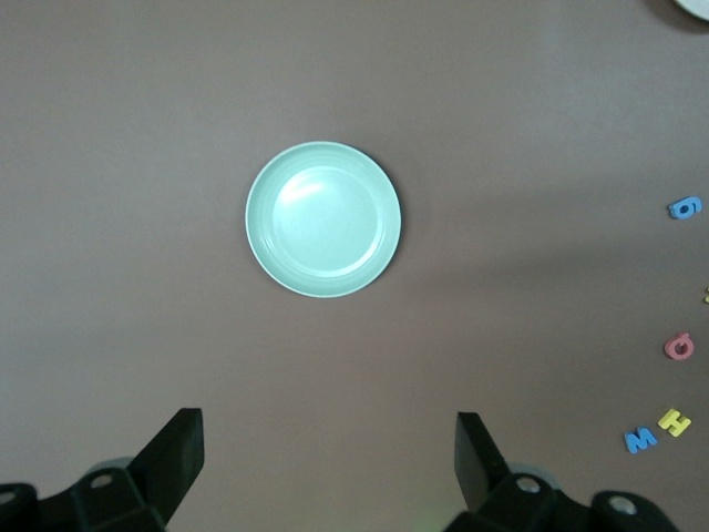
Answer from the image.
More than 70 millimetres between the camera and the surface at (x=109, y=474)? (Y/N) Y
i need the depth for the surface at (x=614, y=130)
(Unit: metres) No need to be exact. 0.53 metres
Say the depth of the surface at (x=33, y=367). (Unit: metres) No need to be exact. 0.64 metres
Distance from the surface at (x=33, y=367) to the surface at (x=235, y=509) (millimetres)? 376 millimetres
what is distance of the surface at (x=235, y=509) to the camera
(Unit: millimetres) 677 millimetres
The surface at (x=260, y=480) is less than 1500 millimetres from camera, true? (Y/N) Y
